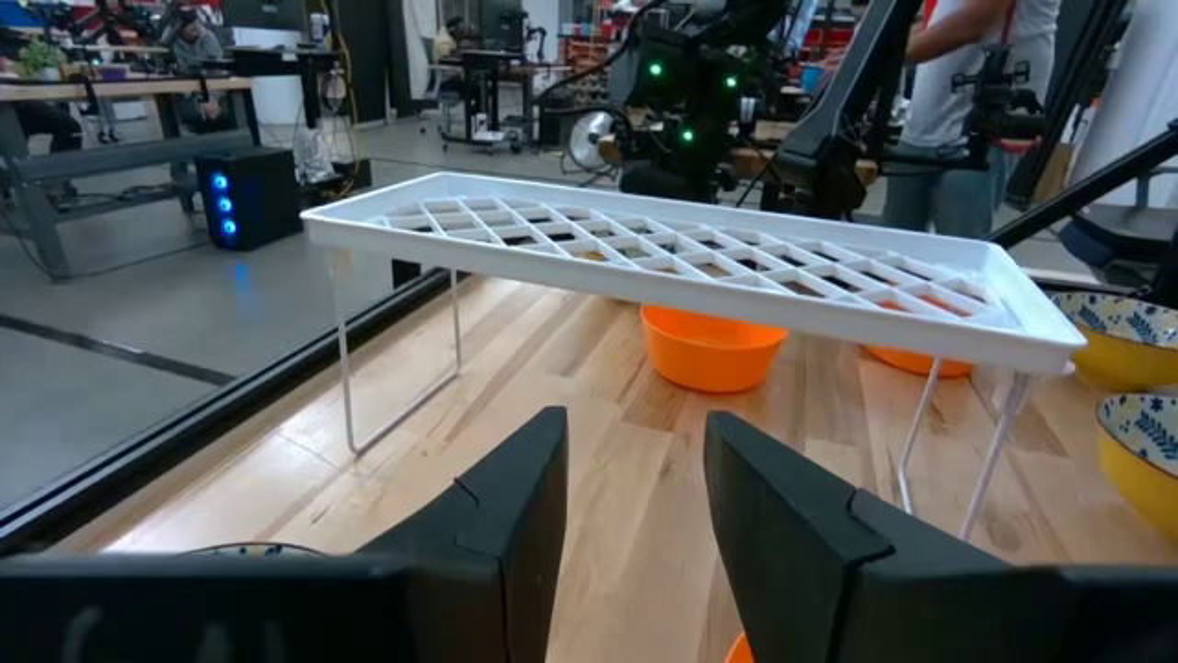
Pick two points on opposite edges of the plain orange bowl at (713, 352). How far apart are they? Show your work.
True span ≈ 9.6 cm
Edges: (646, 342), (769, 364)
Span in pixels = √((769 − 646)² + (364 − 342)²) = 125 px
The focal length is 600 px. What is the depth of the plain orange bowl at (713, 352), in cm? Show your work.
Distance from the camera = focal length × true span / span in pixels = 600 × 9.6 / 125 = 46.1 cm
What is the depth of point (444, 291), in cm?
62.3
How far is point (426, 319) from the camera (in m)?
0.562
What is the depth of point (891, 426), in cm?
43.7
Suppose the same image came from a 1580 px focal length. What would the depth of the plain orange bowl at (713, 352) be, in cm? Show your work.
Distance from the camera = focal length × true span / span in pixels = 1580 × 9.6 / 125 = 121.3 cm
